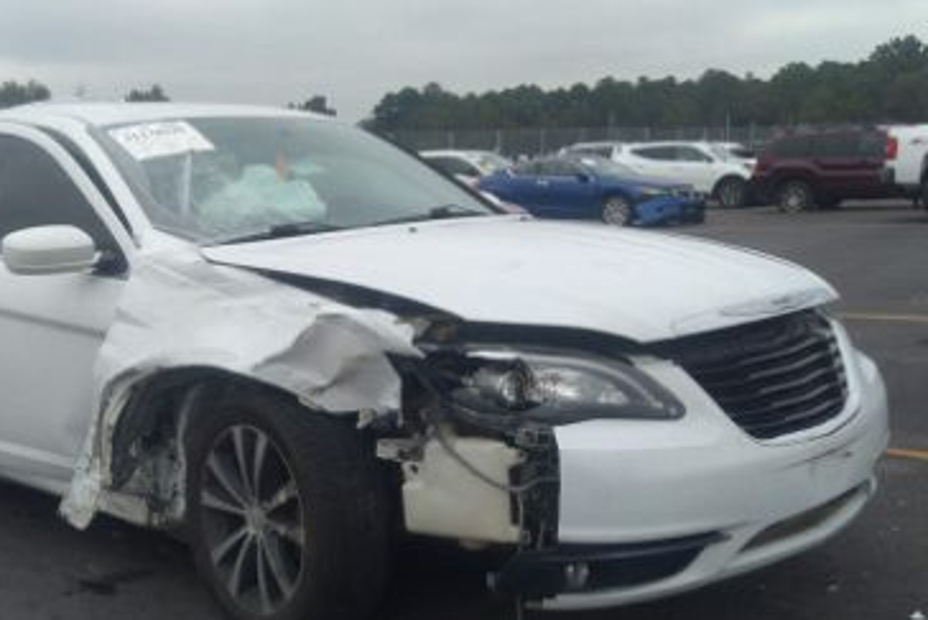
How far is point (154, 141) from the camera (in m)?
4.76
